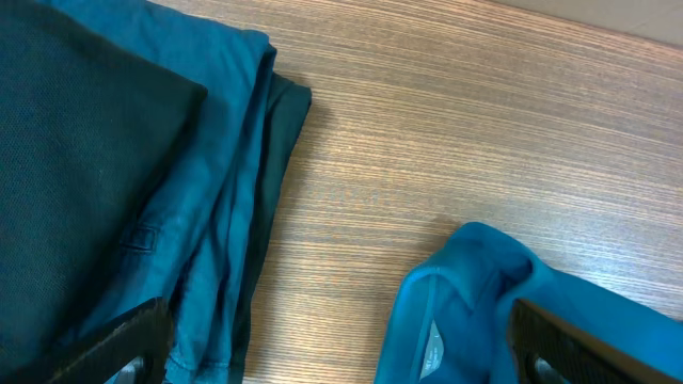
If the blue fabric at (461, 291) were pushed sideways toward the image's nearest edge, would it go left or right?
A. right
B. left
A.

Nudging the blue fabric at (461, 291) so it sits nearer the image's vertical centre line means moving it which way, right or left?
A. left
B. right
A.

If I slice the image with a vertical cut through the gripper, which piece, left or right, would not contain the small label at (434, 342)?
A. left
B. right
A.

